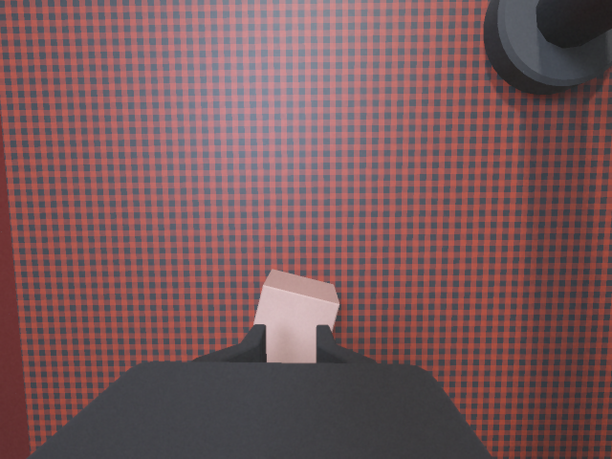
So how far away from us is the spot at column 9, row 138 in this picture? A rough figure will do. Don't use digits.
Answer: Twenty-three centimetres.
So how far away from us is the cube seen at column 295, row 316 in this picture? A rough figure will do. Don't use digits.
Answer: Nineteen centimetres.
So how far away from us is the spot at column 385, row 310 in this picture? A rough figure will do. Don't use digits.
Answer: Twenty-four centimetres.
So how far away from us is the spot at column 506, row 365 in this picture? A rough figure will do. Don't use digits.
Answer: Twenty-four centimetres.
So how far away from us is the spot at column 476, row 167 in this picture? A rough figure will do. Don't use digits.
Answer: Twenty-three centimetres.
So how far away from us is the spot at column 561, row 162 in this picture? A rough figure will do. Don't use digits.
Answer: Twenty-three centimetres.
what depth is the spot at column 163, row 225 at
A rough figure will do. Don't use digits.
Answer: Twenty-four centimetres.
